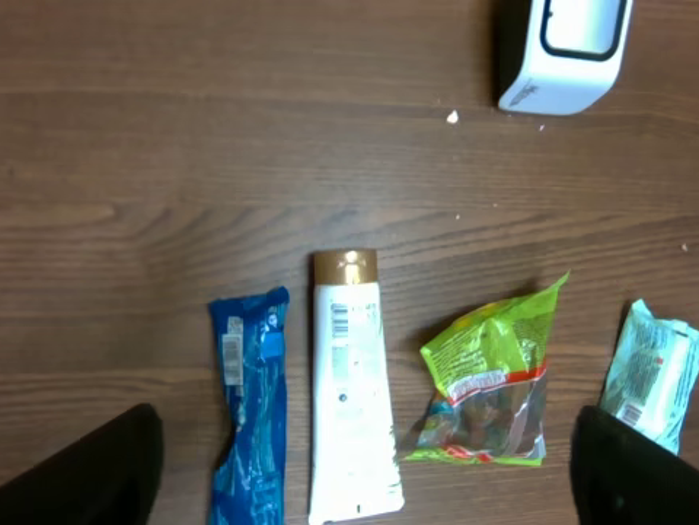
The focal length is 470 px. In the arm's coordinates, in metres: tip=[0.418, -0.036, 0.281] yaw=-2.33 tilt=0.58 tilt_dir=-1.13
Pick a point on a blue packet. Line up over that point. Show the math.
Blue packet: at (248, 489)
Going straight down, the gripper lands at: (277, 337)
Offset right in the image ≈ -0.018 m
Offset up in the image ≈ -0.108 m
Image right, in the arm's axes = (cos(yaw), sin(yaw)) = (cos(-2.33), sin(-2.33)) = (-0.688, -0.725)
Image up, in the arm's axes = (-sin(yaw), cos(yaw)) = (0.725, -0.688)
Move = offset right × image right + offset up × image up = -0.018 × (-0.688, -0.725) + (-0.108) × (0.725, -0.688) = (-0.066, 0.087) m
Goal = tip + move = (0.418, -0.036) + (-0.066, 0.087) = (0.352, 0.051) m
Length of the move = √((-0.066)² + 0.087²) = 0.109 m
Lined up to begin with (within 0.02 m)? 0.109 ≥ 0.02, so no
